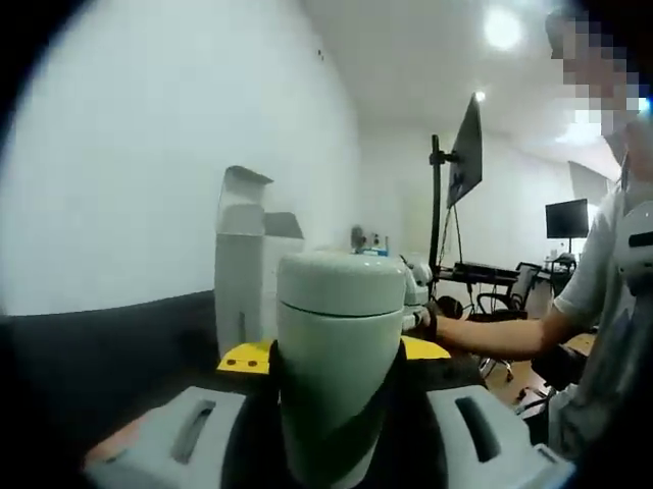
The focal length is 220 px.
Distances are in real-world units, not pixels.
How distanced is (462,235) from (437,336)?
2223 millimetres

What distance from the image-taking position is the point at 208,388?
55mm

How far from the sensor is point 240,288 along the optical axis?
0.575 feet

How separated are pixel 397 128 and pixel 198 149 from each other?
8.137 ft

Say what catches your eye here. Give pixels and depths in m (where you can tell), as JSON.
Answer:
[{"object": "pole", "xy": [436, 204], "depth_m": 0.863}, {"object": "tall white box", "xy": [243, 270], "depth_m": 0.173}, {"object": "plain white wall", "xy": [153, 153]}, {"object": "pale green cup", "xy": [342, 326], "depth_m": 0.075}, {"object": "person", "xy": [612, 295]}]

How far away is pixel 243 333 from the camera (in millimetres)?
175

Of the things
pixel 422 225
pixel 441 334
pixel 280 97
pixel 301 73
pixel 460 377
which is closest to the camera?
pixel 460 377

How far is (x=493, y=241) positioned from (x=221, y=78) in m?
2.760

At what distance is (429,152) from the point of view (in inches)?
88.06

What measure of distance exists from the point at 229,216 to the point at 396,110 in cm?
254.3

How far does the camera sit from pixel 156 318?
30.2 cm

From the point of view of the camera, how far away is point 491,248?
200.3 centimetres

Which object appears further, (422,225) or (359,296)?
(422,225)

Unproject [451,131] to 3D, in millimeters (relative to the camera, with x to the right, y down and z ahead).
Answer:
(1495, -1394, 2102)

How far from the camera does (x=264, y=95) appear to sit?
2.403 feet

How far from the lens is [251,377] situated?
0.221 feet

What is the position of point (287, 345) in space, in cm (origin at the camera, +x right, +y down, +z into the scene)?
(-1.9, 4.4, 8.4)

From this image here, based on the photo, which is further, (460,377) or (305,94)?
(305,94)
